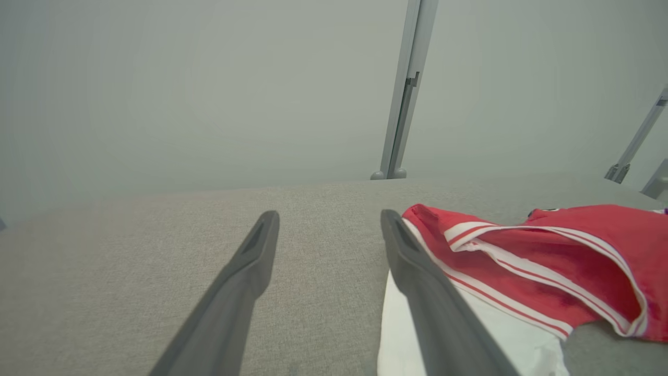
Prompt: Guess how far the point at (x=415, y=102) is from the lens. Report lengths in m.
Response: 0.676 meters

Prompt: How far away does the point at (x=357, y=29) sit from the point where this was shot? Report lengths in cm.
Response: 54.6 centimeters

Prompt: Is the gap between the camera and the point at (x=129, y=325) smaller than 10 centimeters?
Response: No

